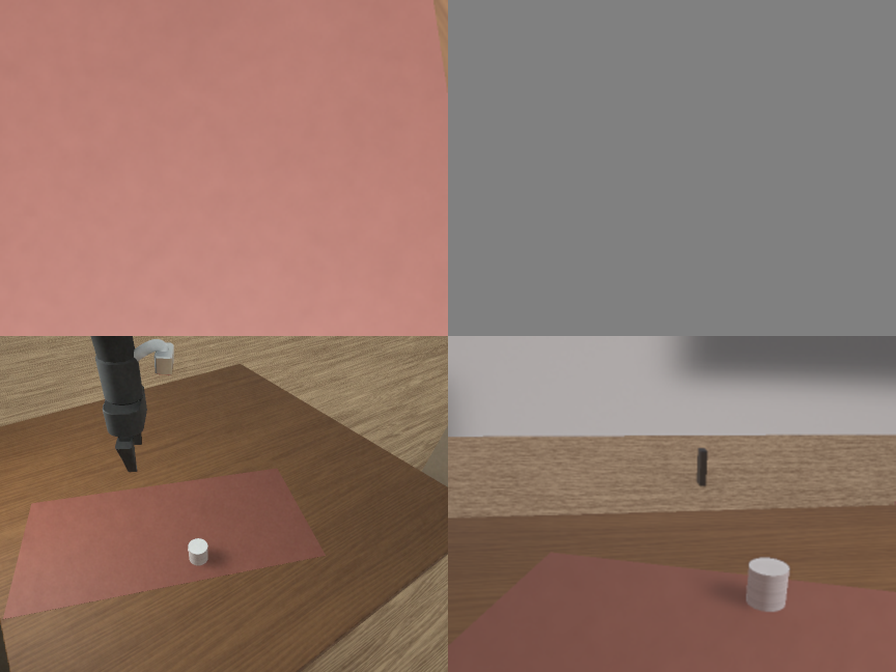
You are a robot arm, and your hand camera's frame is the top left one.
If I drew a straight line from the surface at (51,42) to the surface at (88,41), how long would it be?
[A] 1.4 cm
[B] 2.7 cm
A
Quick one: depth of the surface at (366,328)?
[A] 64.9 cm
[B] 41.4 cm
B
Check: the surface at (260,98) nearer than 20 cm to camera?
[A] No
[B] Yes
A
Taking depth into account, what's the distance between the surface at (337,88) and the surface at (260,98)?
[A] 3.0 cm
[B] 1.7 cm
A
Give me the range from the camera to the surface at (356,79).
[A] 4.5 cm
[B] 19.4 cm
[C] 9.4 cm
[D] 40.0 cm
D
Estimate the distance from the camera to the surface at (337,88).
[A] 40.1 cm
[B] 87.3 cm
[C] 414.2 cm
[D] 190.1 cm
A
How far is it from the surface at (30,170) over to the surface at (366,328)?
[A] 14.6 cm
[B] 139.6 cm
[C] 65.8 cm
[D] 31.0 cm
A
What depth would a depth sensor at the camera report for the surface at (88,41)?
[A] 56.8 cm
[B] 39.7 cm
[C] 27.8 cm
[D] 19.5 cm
B
